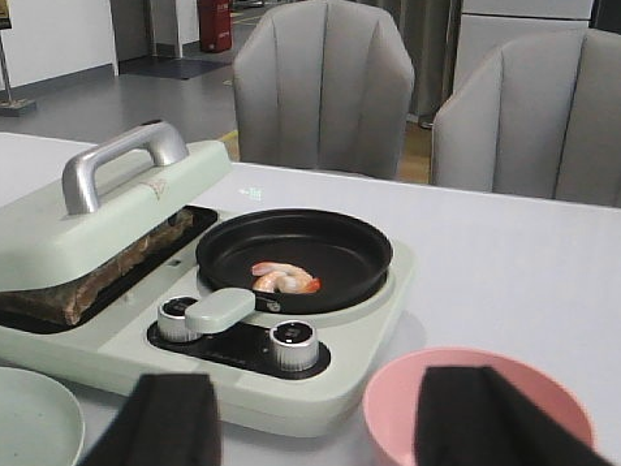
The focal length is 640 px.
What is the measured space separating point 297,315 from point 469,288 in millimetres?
238

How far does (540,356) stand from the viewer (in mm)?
540

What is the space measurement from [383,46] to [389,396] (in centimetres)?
142.6

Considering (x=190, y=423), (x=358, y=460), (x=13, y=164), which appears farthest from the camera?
(x=13, y=164)

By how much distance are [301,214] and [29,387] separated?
274 millimetres

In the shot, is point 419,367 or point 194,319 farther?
point 419,367

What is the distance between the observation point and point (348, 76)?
5.795ft

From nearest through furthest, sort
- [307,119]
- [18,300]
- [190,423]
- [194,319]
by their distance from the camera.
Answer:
[190,423] → [194,319] → [18,300] → [307,119]

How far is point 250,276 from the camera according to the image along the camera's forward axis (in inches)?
20.99

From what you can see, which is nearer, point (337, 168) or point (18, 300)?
point (18, 300)

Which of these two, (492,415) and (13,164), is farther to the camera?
(13,164)

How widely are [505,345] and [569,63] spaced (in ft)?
2.89

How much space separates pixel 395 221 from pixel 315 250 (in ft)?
0.77

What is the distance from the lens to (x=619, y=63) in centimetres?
120.6

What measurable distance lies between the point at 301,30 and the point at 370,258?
1343mm

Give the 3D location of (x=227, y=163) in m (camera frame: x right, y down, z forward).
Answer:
(-0.079, -0.066, 0.603)

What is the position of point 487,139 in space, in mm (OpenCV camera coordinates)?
(347, -183, 1269)

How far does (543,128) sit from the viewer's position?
126.7cm

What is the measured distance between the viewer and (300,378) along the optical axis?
40.7 cm

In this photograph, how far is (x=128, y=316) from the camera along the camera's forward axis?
1.537 feet

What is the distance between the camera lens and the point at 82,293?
0.47 meters

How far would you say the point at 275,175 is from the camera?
3.085 feet

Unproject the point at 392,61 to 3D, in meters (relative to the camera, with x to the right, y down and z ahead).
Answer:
(0.213, -0.444, 1.675)
